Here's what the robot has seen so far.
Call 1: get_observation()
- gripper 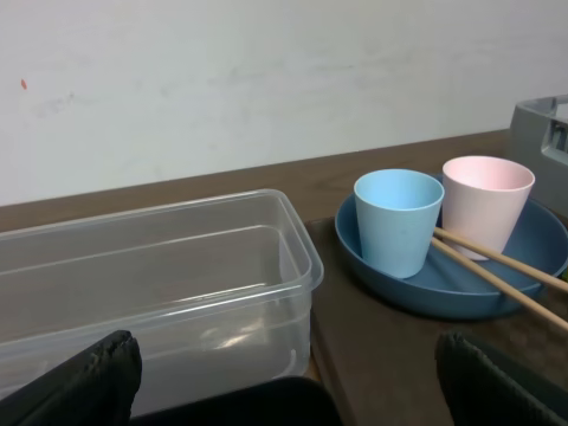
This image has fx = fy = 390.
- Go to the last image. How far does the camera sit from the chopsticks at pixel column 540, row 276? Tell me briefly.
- Its depth is about 27.5 centimetres.
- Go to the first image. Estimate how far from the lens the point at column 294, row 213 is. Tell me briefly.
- Estimated at 29.3 centimetres.
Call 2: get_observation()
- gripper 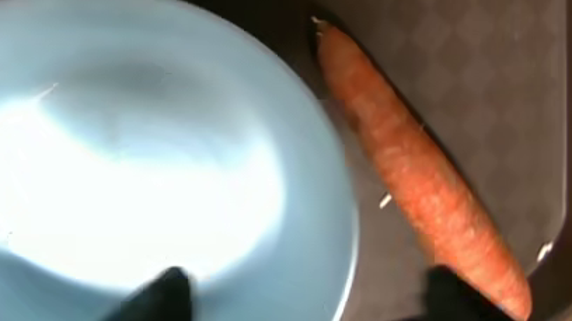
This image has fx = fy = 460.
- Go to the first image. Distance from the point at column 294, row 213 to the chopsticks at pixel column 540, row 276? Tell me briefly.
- roughly 18.4 centimetres
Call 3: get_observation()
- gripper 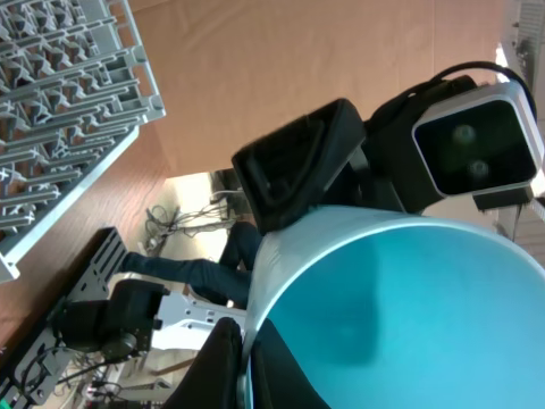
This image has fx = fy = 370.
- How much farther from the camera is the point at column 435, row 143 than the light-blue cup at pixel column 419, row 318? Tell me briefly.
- About 5.3 centimetres further away.
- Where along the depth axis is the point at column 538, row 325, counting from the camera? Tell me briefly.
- Maybe 9.5 centimetres.
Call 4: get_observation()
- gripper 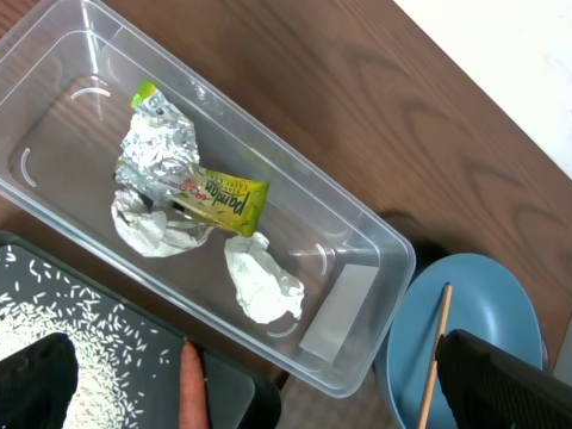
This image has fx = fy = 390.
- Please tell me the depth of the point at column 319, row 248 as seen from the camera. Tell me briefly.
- Its depth is about 39.3 centimetres.
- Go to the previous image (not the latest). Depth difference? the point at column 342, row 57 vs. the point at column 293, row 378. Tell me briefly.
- About 75.8 centimetres.
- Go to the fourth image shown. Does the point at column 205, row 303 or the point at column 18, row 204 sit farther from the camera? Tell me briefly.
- That's the point at column 205, row 303.
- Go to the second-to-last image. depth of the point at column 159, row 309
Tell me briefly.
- That's 45.5 centimetres.
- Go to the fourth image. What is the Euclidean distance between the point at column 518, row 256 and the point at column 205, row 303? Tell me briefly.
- Roughly 40.1 centimetres.
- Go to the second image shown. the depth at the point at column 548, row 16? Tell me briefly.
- The depth is 16.4 centimetres.
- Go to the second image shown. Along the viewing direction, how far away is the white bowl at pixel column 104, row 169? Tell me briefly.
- 14.0 centimetres, roughly.
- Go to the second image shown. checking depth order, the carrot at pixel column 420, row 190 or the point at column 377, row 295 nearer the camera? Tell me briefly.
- The carrot at pixel column 420, row 190 is the nearer one.
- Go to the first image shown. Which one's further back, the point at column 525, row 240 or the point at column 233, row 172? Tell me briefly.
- That would be the point at column 233, row 172.
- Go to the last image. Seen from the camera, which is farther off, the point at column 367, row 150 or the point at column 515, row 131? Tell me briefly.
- It's the point at column 515, row 131.
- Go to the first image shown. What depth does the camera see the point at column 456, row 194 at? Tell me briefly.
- Roughly 33.7 centimetres from the viewpoint.
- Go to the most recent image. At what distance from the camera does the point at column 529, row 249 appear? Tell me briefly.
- Somewhere near 51.9 centimetres.
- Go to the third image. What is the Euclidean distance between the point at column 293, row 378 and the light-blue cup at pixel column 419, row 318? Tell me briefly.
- That's roughly 8.3 centimetres.
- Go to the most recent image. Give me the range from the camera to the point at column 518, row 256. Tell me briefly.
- The camera is 50.9 centimetres from the point at column 518, row 256.
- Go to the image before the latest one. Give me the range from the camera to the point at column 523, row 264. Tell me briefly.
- It's roughly 8.9 centimetres from the lens.
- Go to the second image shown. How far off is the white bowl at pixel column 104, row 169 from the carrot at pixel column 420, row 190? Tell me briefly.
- Around 9.9 centimetres.
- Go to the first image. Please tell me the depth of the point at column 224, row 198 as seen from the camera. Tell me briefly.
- Depth: 32.7 centimetres.
